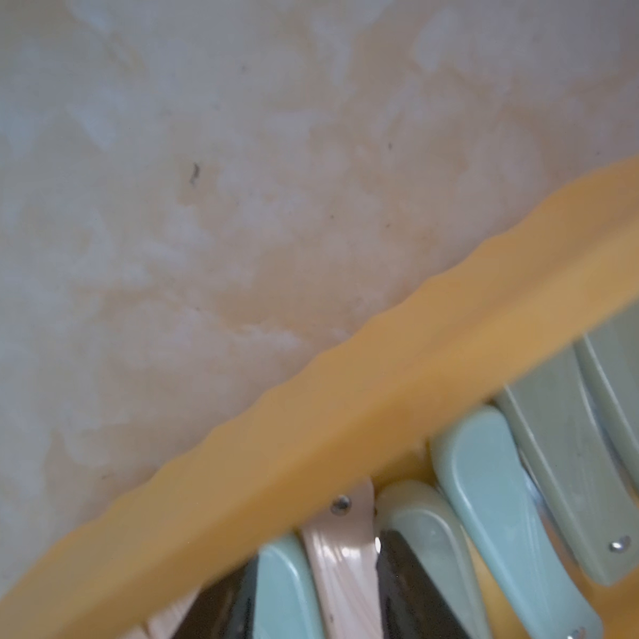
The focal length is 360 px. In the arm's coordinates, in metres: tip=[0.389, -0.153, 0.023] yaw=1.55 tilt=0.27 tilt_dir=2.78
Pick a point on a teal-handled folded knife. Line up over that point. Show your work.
Teal-handled folded knife: pixel (281, 586)
Spot straight below the gripper: (303, 533)
Error right in the picture ≈ -0.007 m
Error up in the picture ≈ -0.013 m
Picture right, in the arm's axes = (cos(yaw), sin(yaw)) = (cos(1.55), sin(1.55)) = (0.021, 1.000)
Picture up, in the arm's axes = (-sin(yaw), cos(yaw)) = (-1.000, 0.021)
Move = error right × picture right + error up × picture up = -0.007 × (0.021, 1.000) + (-0.013) × (-1.000, 0.021) = (0.013, -0.007) m
Target = tip + move = (0.389, -0.153) + (0.013, -0.007) = (0.402, -0.160) m
Distance to move = √(0.013² + (-0.007)²) = 0.015 m
Lined up already (within 0.02 m)? 0.015 < 0.02, so yes
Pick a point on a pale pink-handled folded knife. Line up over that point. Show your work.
Pale pink-handled folded knife: pixel (341, 545)
Spot straight below the gripper: (303, 533)
Error right in the picture ≈ 0.010 m
Error up in the picture ≈ -0.003 m
Picture right, in the arm's axes = (cos(yaw), sin(yaw)) = (cos(1.55), sin(1.55)) = (0.021, 1.000)
Picture up, in the arm's axes = (-sin(yaw), cos(yaw)) = (-1.000, 0.021)
Move = error right × picture right + error up × picture up = 0.010 × (0.021, 1.000) + (-0.003) × (-1.000, 0.021) = (0.003, 0.010) m
Target = tip + move = (0.389, -0.153) + (0.003, 0.010) = (0.392, -0.143) m
Distance to move = √(0.003² + 0.010²) = 0.010 m
Lined up already (within 0.02 m)? 0.010 < 0.02, so yes
